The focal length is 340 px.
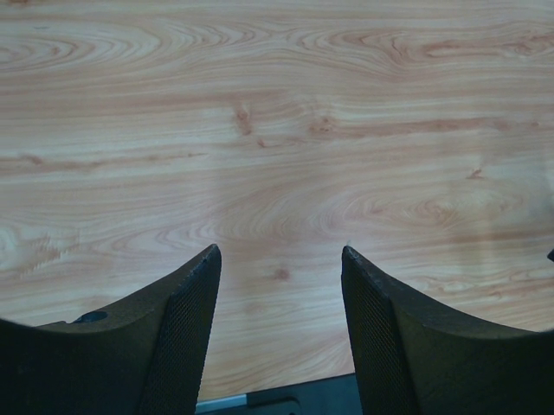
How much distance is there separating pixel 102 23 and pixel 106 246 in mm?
233

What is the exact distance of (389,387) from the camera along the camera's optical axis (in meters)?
0.082

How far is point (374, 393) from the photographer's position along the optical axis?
0.310 ft

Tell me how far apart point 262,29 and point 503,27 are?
1.016ft

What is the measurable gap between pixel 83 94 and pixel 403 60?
358mm

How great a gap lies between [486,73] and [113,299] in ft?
1.645

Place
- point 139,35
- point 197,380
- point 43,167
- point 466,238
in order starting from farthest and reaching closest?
point 466,238 > point 139,35 > point 43,167 > point 197,380

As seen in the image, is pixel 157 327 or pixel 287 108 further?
pixel 287 108

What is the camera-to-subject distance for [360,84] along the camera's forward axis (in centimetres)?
38.9

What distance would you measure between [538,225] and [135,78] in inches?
19.67

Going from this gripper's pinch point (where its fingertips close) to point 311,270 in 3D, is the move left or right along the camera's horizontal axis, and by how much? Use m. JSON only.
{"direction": "right", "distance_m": 0.032}

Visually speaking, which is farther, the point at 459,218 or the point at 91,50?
the point at 459,218

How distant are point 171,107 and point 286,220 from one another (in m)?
0.170

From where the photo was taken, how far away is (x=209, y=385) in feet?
1.109

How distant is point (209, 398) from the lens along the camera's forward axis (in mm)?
337

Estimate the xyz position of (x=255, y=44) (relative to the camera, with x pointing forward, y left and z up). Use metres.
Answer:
(0.373, 0.030, 0.184)

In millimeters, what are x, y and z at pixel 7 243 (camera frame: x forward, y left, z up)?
(319, 263, -32)

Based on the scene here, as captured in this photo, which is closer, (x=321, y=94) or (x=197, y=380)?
(x=197, y=380)

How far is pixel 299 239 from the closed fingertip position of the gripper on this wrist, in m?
0.216

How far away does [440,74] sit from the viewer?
0.406 meters

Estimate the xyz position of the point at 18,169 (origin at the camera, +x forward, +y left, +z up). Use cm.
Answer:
(32.6, 25.8, 4.0)

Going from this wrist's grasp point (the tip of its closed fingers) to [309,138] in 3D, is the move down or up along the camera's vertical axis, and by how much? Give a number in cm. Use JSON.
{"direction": "up", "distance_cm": 9.9}

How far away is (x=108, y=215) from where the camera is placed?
13.21 inches

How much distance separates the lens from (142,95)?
35.0 cm

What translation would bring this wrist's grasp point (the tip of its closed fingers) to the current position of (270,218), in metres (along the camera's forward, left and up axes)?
(0.212, 0.012, 0.012)

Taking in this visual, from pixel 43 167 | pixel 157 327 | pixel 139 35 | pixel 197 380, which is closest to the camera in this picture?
pixel 157 327

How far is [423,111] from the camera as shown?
0.399 metres
